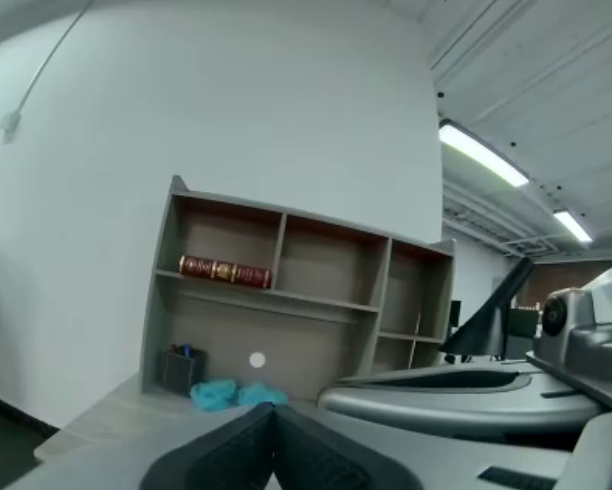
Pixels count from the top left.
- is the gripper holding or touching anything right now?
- nothing that i can see
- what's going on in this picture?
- a robot's gripper is in front of a desk with a shelf unit on it, holding a thick red book, a dark pen holder and some crumpled teal material, in a room with white walls.
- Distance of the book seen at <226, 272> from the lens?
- 51.9 centimetres
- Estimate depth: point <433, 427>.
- 6.2 centimetres
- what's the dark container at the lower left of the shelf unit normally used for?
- holding pens
